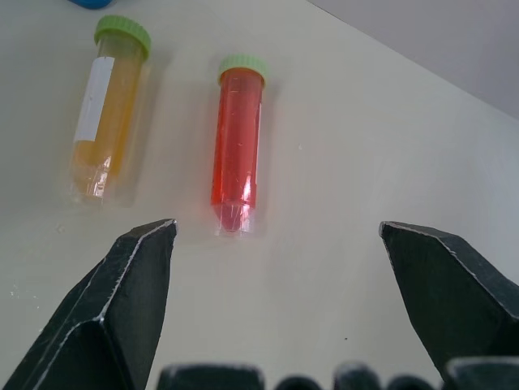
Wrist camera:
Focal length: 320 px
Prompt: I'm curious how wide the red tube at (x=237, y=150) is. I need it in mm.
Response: Roughly 29 mm.

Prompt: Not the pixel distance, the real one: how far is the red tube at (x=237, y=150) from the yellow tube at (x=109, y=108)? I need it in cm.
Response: They're about 8.4 cm apart.

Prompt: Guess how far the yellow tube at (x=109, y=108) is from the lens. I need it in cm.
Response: I'd say 19.9 cm.

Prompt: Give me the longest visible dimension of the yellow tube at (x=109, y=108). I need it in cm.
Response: close to 12.0 cm

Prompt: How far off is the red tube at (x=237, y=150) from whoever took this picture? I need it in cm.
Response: I'd estimate 20.9 cm.

